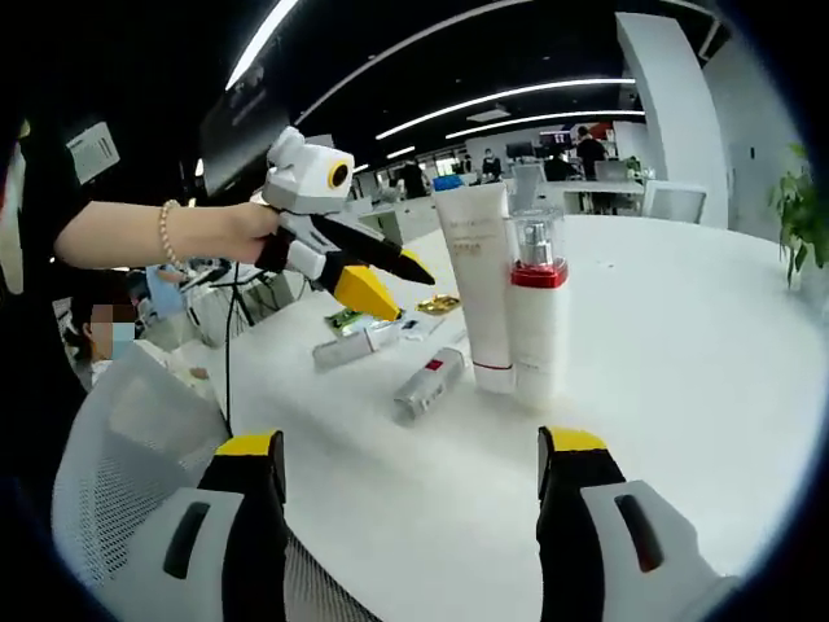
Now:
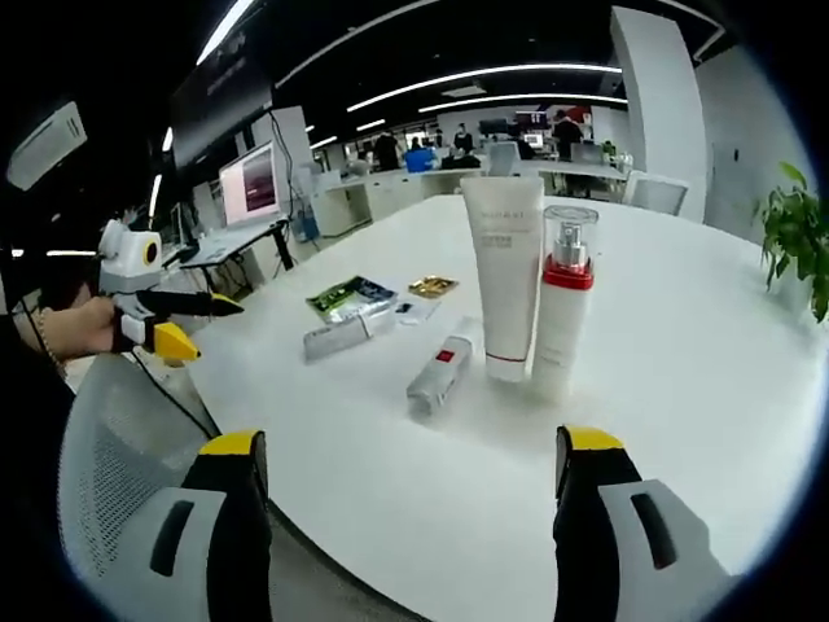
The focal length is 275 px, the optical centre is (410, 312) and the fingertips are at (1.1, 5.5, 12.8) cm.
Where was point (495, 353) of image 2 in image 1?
[480, 361]
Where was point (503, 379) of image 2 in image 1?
[492, 388]
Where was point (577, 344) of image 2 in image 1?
[554, 347]
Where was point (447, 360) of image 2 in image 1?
[434, 369]
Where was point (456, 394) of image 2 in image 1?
[445, 402]
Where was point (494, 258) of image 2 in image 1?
[466, 265]
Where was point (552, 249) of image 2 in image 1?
[518, 250]
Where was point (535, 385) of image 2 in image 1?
[519, 392]
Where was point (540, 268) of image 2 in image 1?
[509, 271]
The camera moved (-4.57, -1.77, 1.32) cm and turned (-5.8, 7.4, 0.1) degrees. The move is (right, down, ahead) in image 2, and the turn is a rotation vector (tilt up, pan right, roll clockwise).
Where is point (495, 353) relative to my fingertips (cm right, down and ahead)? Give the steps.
Same point in image 1: (480, 361)
Lens distortion: small
With the camera's turn undone = (480, 361) rotated by (5.8, -7.4, -0.1) degrees = (443, 332)
Shift in x = 443 - 495 = -52 px
Pixels from centre = 443 - 410 = 33 px
Depth = (focal length · move right - pixels from centre · move ahead) / shift = (275 · (-4.57) - 33 · 1.32) / (-52) = (-1256.75 - 43.56) / (-52) = -1300.31 / (-52) = 25.0 cm
Right of the camera ≈ 8.1 cm
Down from the camera ≈ 3.9 cm
Offset = (right, down, depth) - fingertips = (8.1, 3.9, 25.0) - (1.1, 5.5, 12.8) = (7.0, -1.6, 12.2) cm
Between the fingers? no
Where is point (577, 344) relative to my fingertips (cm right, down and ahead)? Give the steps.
Same point in image 1: (554, 347)
Lens distortion: too large to triangulate
Depth by eye ≈ 17.9 cm
Right of the camera ≈ 12.6 cm
Down from the camera ≈ 2.4 cm
Offset = (right, down, depth) - fingertips = (12.6, 2.4, 17.9) - (1.1, 5.5, 12.8) = (11.5, -3.1, 5.1) cm
Between the fingers? no
